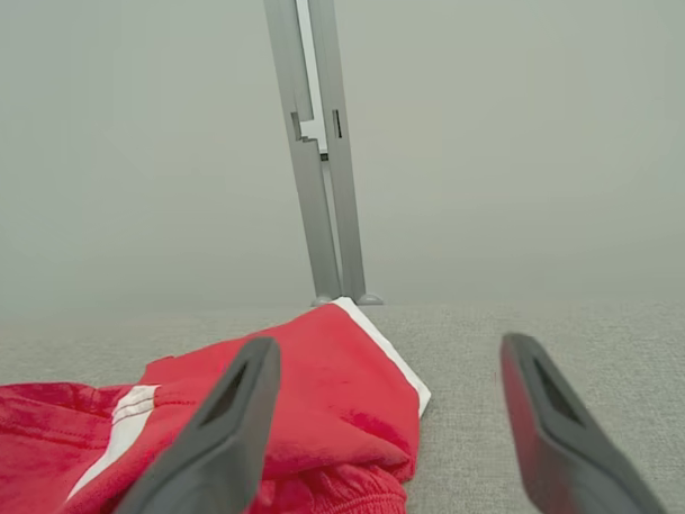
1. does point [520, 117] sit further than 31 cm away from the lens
Yep.
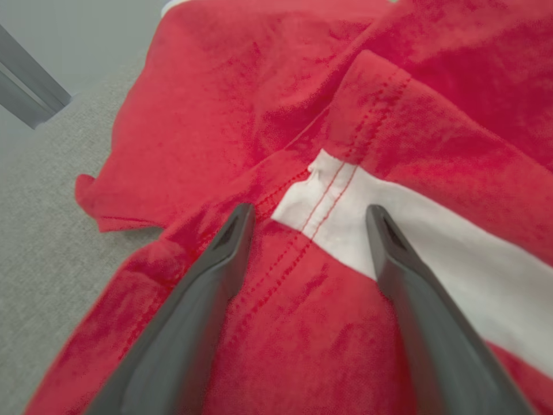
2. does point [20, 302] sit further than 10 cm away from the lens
Yep.
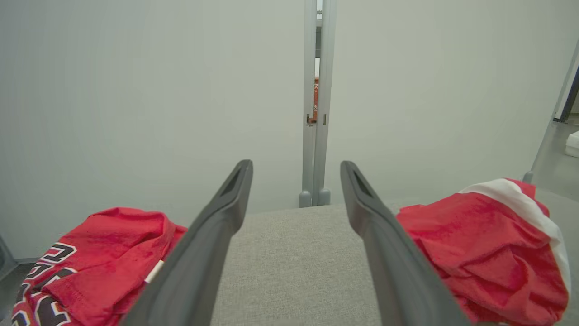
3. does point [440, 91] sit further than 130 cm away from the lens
Nope.
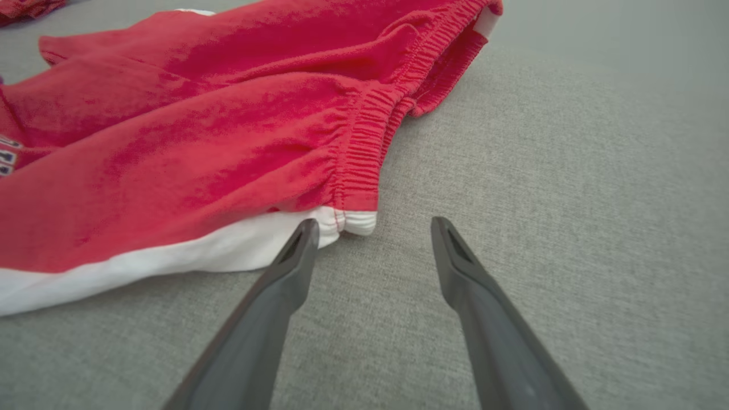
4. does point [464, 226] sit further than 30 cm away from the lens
Nope.
